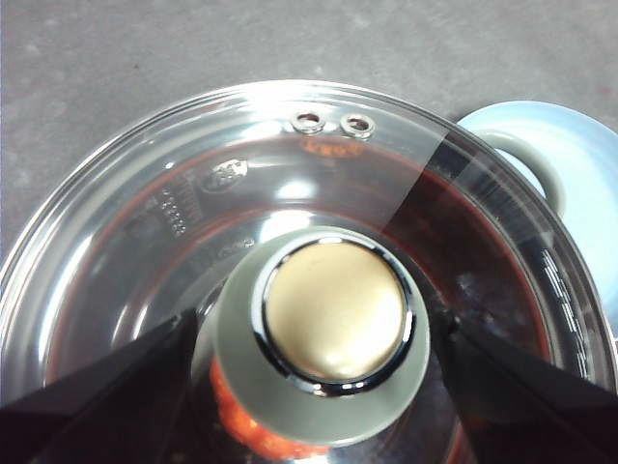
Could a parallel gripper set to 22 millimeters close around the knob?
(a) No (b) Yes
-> (a)
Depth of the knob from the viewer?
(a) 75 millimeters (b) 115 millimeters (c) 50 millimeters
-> (b)
